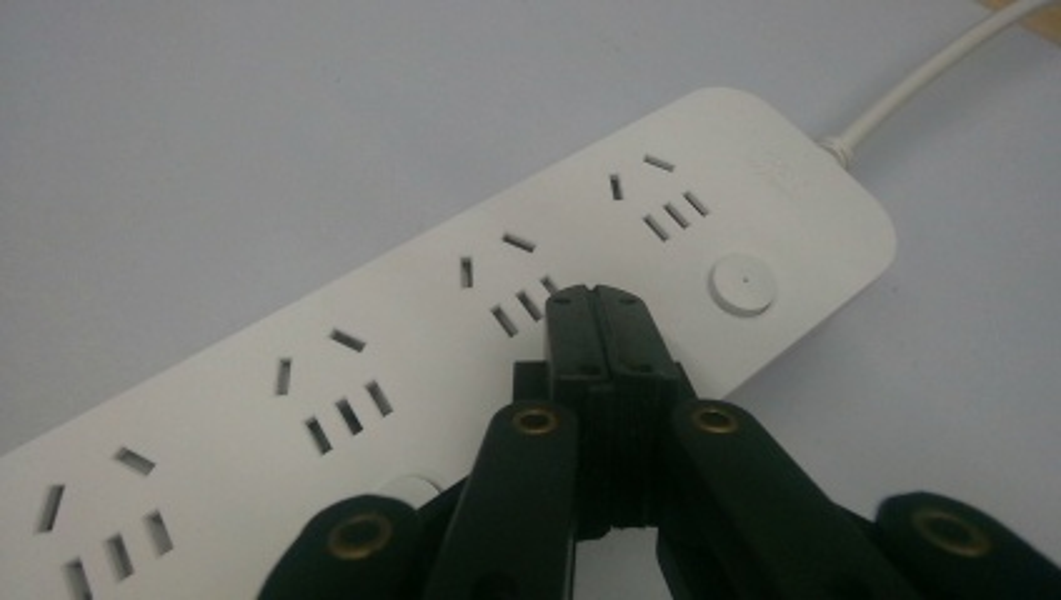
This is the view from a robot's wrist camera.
Of two statements, 'the power strip is left of the centre' and 'the power strip is right of the centre', which is true, the first or the second? the second
Is the left half of the image free of the power strip? yes
